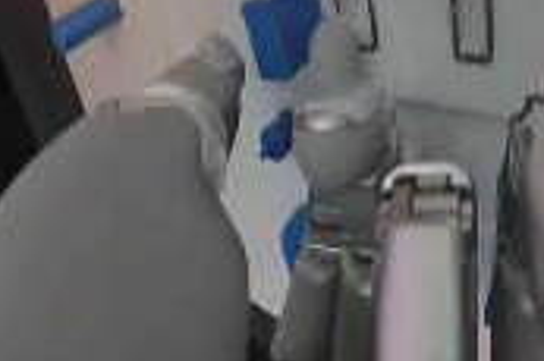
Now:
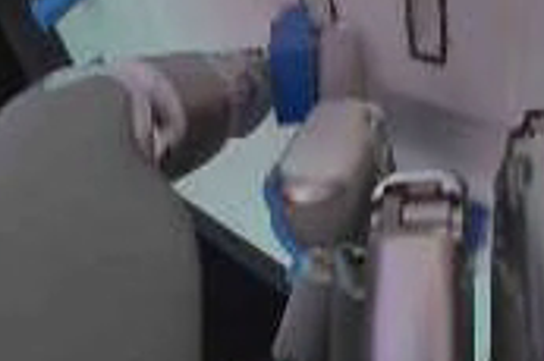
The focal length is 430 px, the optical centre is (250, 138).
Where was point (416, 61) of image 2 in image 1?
[460, 62]
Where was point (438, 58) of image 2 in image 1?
[484, 57]
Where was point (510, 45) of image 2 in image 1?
out of view
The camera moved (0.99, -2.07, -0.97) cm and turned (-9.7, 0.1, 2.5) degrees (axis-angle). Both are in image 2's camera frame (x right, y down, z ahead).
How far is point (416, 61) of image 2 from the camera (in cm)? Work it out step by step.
Same point in image 1: (460, 62)
Lens distortion: too large to triangulate
Depth by eye ≈ 12.0 cm
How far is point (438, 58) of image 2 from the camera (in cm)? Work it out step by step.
Same point in image 1: (484, 57)
Lens distortion: too large to triangulate
Depth by eye ≈ 11.4 cm
